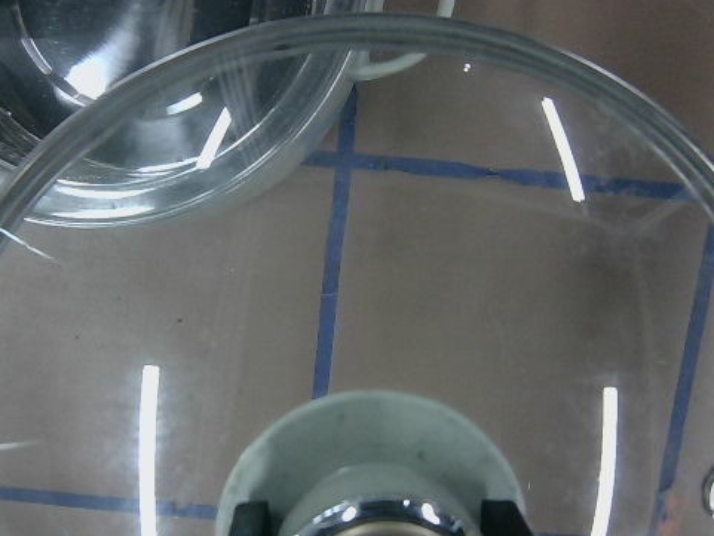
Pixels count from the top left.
Question: What's the depth to the point at (168,46) in millimeters? Leave out the unit.
Answer: 383

Question: Where along the depth axis is the point at (211,296), counting from the camera in millimeters? Leave out the unit.
Answer: 429

Question: Depth of the point at (313,58) from the viewer in millimeters? Leave out the unit.
Answer: 292

Question: I'd like the distance from the camera to the point at (382,309). Answer in millimeters. Leave out the unit.
Answer: 436

Question: What's the distance to the point at (354,254) from the camera position in millimeters? Leave out the unit.
Answer: 430

Question: Roughly how far is the point at (168,46) from the point at (297,230) in the actual scene in millimeters? Leave out the unit.
Answer: 129

Question: How far does the point at (460,73) lie from the point of view of this shot in millimeters? Leave out the unit.
Answer: 419

